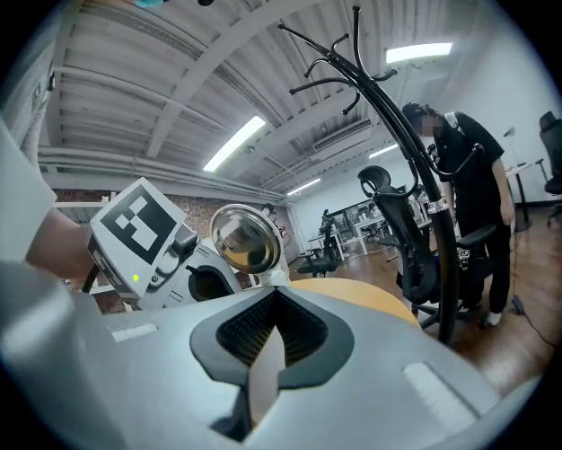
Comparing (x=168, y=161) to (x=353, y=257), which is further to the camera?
(x=353, y=257)

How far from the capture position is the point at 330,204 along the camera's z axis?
4.537m

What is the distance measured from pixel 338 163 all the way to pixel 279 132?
2.954 meters

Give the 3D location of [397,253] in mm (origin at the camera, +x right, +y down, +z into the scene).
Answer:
(2316, 588, 2220)

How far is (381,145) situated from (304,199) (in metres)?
3.264

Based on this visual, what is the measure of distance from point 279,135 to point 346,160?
10.143ft

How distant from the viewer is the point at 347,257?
3.312m

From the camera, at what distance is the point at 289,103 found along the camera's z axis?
5.767ft

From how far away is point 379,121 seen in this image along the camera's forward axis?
2.553m

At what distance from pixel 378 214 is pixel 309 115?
9.131 feet

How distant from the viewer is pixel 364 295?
1.392 feet

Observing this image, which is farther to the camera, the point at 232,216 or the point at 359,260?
the point at 359,260

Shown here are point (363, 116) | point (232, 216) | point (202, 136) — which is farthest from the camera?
point (363, 116)

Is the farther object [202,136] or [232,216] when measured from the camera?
[202,136]

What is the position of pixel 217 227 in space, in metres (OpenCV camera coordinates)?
(-0.094, 0.004, 0.193)

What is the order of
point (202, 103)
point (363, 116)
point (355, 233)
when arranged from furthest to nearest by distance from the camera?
point (355, 233), point (363, 116), point (202, 103)

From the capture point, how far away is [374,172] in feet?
2.096

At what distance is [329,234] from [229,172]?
245.6 cm

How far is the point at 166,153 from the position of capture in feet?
5.823

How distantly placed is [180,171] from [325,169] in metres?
4.235

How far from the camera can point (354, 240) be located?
15.758 ft

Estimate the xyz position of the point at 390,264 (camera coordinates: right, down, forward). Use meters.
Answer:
(1.883, 0.689, 1.932)

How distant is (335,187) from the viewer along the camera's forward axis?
14.564 ft
